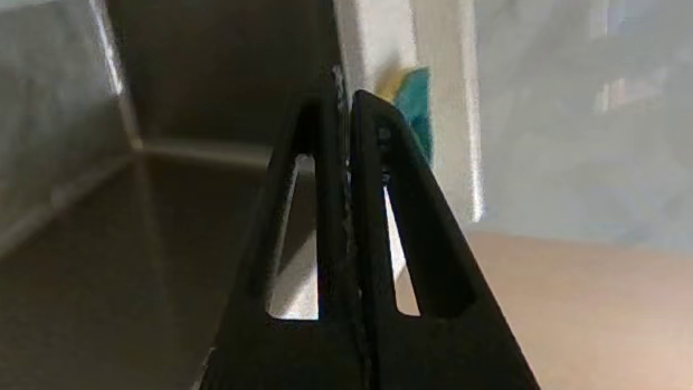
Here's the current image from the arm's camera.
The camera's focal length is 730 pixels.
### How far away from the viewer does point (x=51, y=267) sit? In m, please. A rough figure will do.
0.48 m

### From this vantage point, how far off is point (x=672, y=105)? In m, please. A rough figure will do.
0.57 m

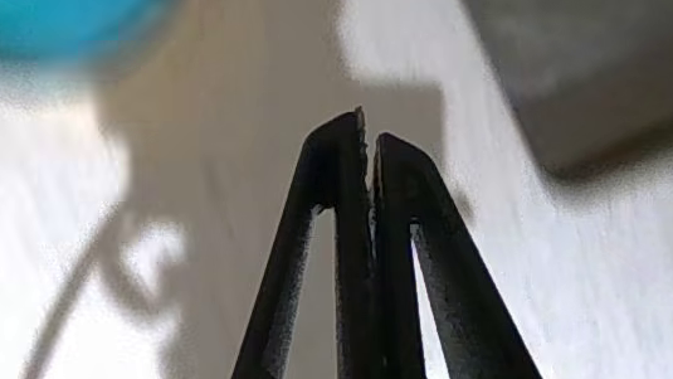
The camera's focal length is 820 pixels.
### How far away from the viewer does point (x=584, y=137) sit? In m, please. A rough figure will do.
0.34 m

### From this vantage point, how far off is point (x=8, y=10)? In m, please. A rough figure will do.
0.33 m

